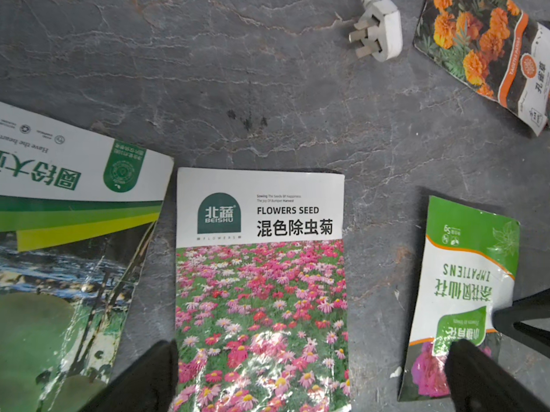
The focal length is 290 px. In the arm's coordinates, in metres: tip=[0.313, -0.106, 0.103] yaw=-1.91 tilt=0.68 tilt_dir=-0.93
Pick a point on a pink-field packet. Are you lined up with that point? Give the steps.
Pink-field packet: at (262, 332)
Spot straight below the gripper: (248, 283)
Offset right in the image ~ 0.009 m
Offset up in the image ~ -0.029 m
Image right, in the arm's axes = (cos(yaw), sin(yaw)) = (cos(-1.91), sin(-1.91)) = (-0.333, -0.943)
Image up, in the arm's axes = (-sin(yaw), cos(yaw)) = (0.943, -0.333)
Move = offset right * image right + offset up * image up = 0.009 * (-0.333, -0.943) + (-0.029) * (0.943, -0.333) = (-0.030, 0.001) m
Goal = tip + move = (0.313, -0.106) + (-0.030, 0.001) = (0.283, -0.105) m
Distance to move = sqrt((-0.030)**2 + 0.001**2) = 0.030 m
Lined up (within 0.02 m)? 0.030 >= 0.02, so no
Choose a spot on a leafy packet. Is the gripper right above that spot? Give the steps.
Leafy packet: at (469, 261)
Spot straight below the gripper: (248, 283)
Offset right in the image ~ 0.188 m
Offset up in the image ~ 0.000 m
Image right, in the arm's axes = (cos(yaw), sin(yaw)) = (cos(-1.91), sin(-1.91)) = (-0.333, -0.943)
Image up, in the arm's axes = (-sin(yaw), cos(yaw)) = (0.943, -0.333)
Move = offset right * image right + offset up * image up = 0.188 * (-0.333, -0.943) + 0.000 * (0.943, -0.333) = (-0.063, -0.177) m
Goal = tip + move = (0.313, -0.106) + (-0.063, -0.177) = (0.250, -0.283) m
Distance to move = sqrt((-0.063)**2 + (-0.177)**2) = 0.188 m
Lined up (within 0.02 m)? 0.188 >= 0.02, so no
